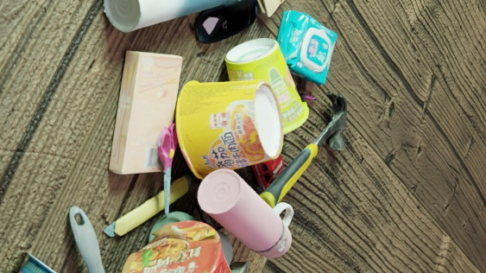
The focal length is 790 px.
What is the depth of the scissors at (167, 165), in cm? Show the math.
Edge pixels: (172, 123), (164, 213)
Physical span across the view ≈ 12.0 cm
Span in the image = sqrt((172 - 164)^2 + (213 - 123)^2) = 90 px
Depth = focal length * physical span / span in the image = 790 * 12.0 / 90 = 105.3 cm
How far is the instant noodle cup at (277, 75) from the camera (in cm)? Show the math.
Edge pixels: (243, 42), (287, 133)
Physical span across the view ≈ 15.0 cm
Span in the image = sqrt((287 - 243)^2 + (133 - 42)^2) = 101 px
Depth = focal length * physical span / span in the image = 790 * 15.0 / 101 = 117.3 cm
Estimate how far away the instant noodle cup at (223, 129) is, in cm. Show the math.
Edge pixels: (176, 129), (282, 129)
Physical span across the view ≈ 14.6 cm
Span in the image = 282 - 176 = 106 px
Depth = focal length * physical span / span in the image = 790 * 14.6 / 106 = 108.8 cm
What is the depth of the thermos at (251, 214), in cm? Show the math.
Edge pixels: (199, 185), (292, 241)
Physical span across the view ≈ 15.2 cm
Span in the image = sqrt((292 - 199)^2 + (241 - 185)^2) = 109 px
Depth = focal length * physical span / span in the image = 790 * 15.2 / 109 = 110.2 cm
